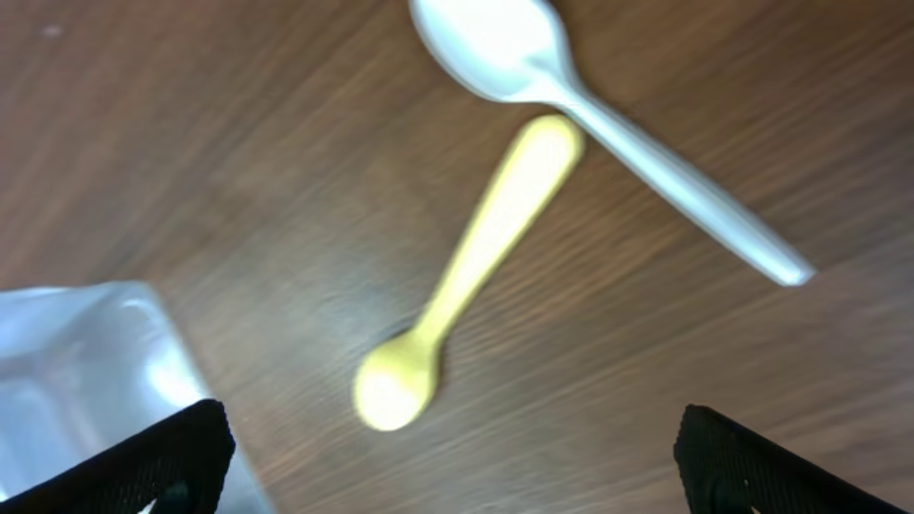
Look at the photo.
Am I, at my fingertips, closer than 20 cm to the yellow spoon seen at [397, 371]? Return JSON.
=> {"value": true}
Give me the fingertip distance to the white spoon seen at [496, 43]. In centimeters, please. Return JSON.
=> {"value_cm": 13.7}
